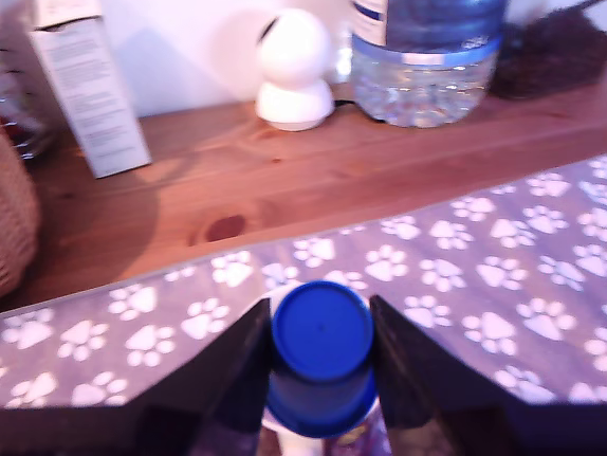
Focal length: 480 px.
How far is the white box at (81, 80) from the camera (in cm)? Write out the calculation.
Actual size ≈ 5.0 cm
Edge pixels: (54, 90), (115, 69)
Size in the image = √((115 - 54)² + (90 - 69)²) = 65 px
Distance = focal length · actual size / size in the image = 480 · 5.0 / 65 = 36.9 cm
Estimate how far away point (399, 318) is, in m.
0.12
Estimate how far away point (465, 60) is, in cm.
45.0
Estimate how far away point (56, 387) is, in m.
0.30
